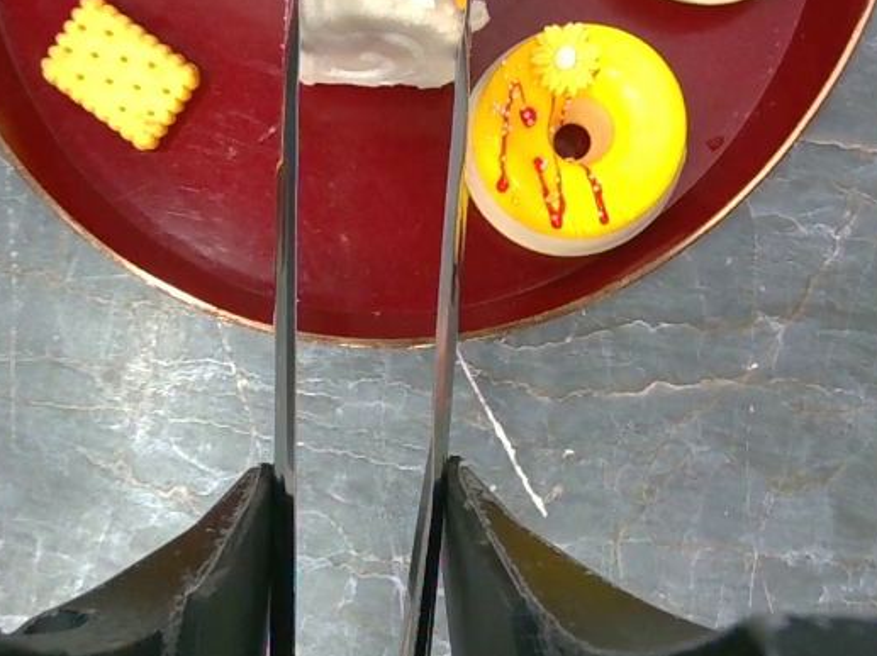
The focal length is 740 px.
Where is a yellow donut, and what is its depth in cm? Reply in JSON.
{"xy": [579, 104], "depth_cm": 21.5}
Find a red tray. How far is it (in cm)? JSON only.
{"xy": [173, 205], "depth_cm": 25.2}
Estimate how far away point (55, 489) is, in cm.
26.9
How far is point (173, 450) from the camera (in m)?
0.27
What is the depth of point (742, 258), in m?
0.25
